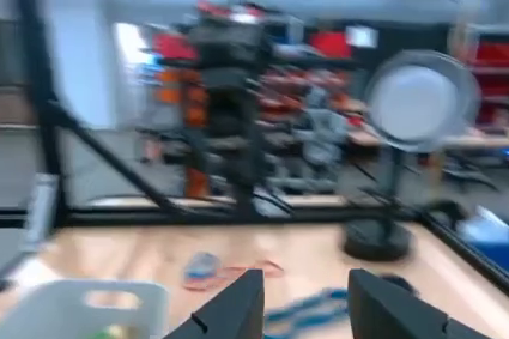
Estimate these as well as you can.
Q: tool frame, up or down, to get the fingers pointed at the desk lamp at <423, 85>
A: up
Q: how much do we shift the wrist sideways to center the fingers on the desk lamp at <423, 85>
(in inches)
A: 7.0 to the right
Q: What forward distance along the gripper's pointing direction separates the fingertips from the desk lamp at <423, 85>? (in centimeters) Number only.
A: 39.9
